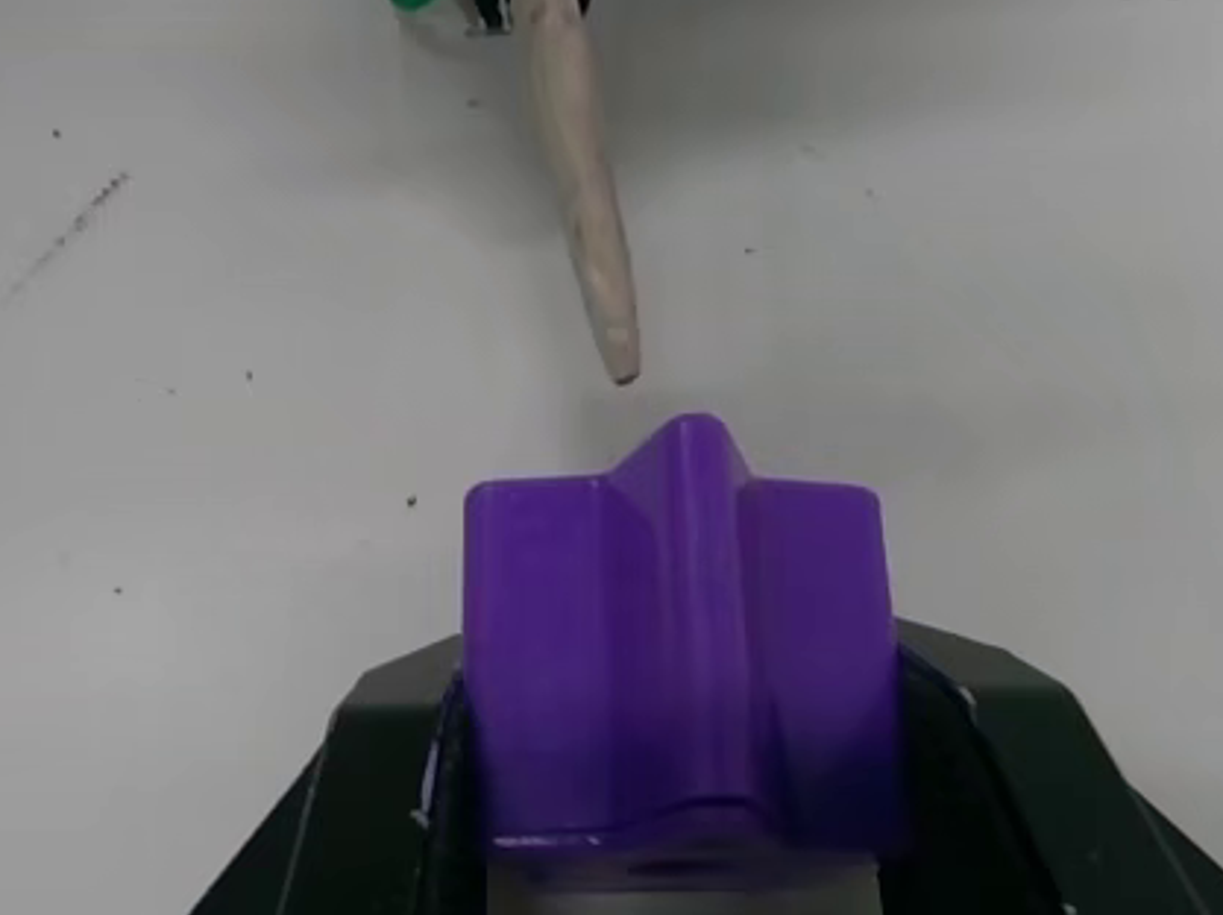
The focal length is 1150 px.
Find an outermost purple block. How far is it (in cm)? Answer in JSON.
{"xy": [678, 614], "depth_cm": 7.5}
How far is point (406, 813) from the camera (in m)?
0.068
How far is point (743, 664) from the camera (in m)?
0.074
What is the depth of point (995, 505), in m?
0.110
